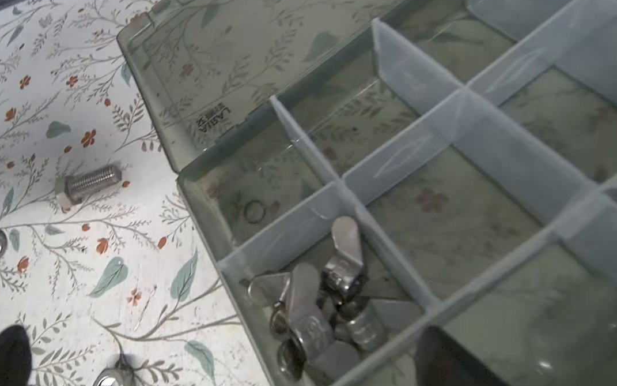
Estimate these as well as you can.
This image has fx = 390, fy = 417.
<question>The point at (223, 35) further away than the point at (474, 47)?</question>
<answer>yes</answer>
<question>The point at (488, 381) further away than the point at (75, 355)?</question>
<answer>no</answer>
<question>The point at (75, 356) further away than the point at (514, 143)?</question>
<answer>yes</answer>
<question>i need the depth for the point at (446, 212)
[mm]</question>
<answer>~241 millimeters</answer>
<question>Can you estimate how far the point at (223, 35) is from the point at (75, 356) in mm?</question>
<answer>~259 millimeters</answer>
